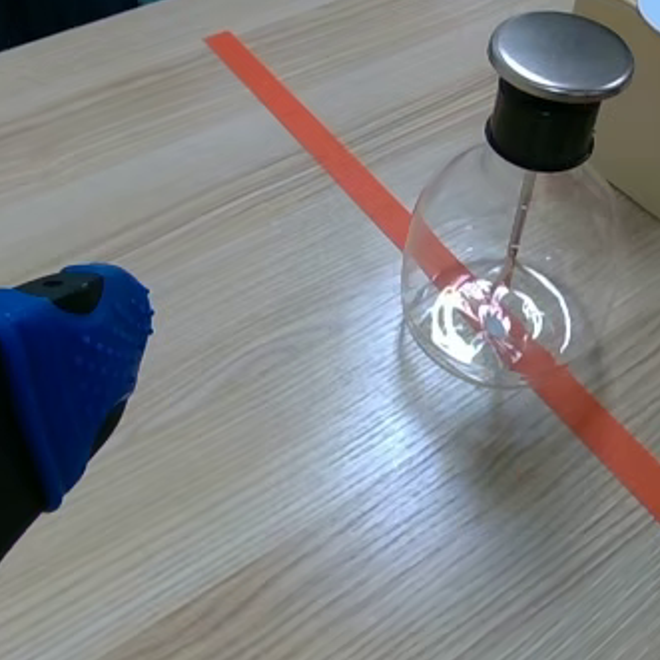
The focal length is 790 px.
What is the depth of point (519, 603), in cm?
29.3
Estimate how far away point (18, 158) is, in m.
0.45
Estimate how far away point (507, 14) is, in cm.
54.6
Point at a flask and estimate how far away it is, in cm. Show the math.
Position in the image: (505, 264)
Opposite edges: (423, 190), (612, 206)
Size in pixels = sqrt((612 - 423)^2 + (206 - 190)^2) = 190 px
True size ≈ 7.6 cm
Distance from the camera = focal length * true size / size in pixels = 790 * 7.6 / 190 = 31.6 cm
